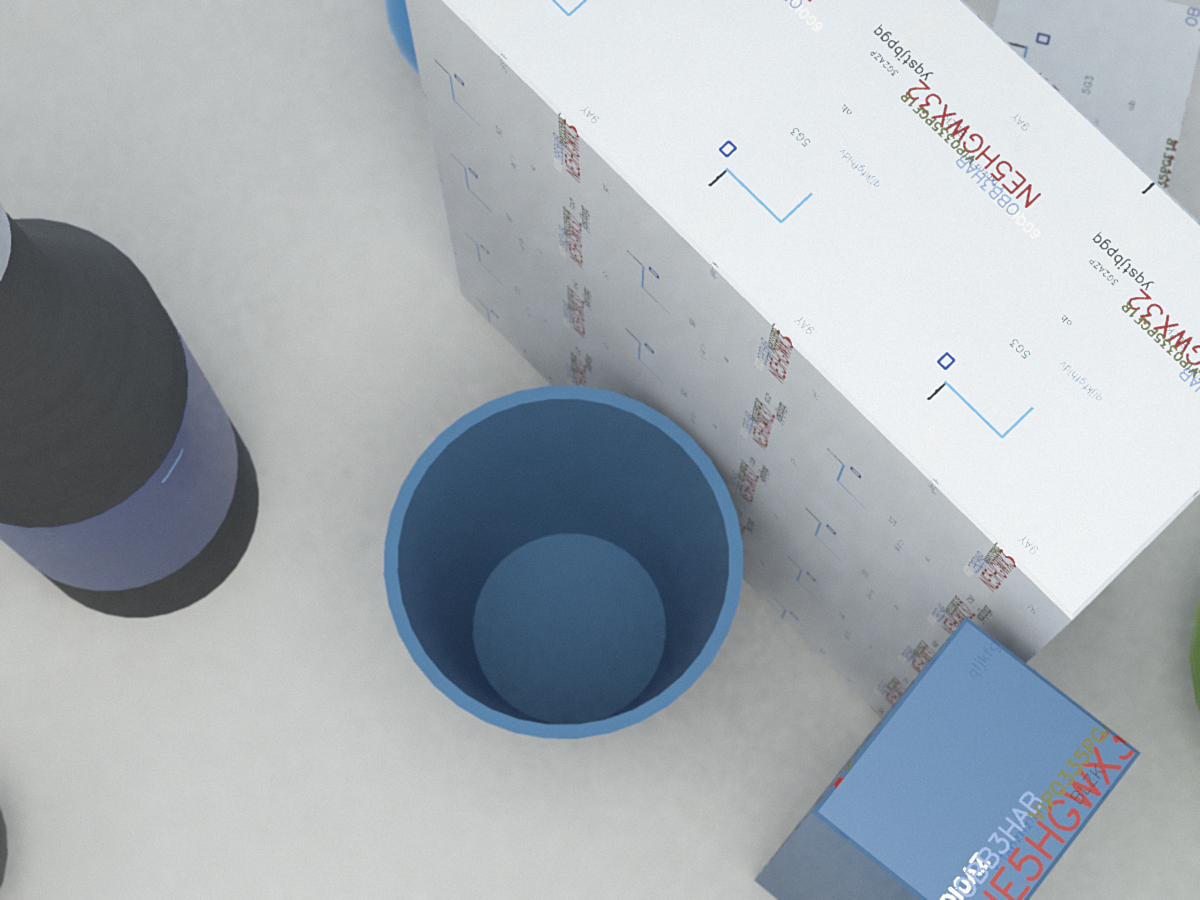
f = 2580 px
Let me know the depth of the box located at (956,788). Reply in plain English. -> Roughly 45.5 cm from the viewpoint.
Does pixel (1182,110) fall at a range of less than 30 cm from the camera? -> no
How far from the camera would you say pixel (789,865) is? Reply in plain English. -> Looks like 55.0 cm.
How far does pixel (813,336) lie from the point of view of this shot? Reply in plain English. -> About 44.4 cm from the camera.
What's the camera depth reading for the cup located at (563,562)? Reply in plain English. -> 64.8 cm, roughly.
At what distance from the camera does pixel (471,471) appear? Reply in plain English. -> The camera is 58.3 cm from pixel (471,471).
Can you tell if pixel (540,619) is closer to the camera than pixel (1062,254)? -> no
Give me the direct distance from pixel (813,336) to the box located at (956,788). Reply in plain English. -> Roughly 8.4 cm.
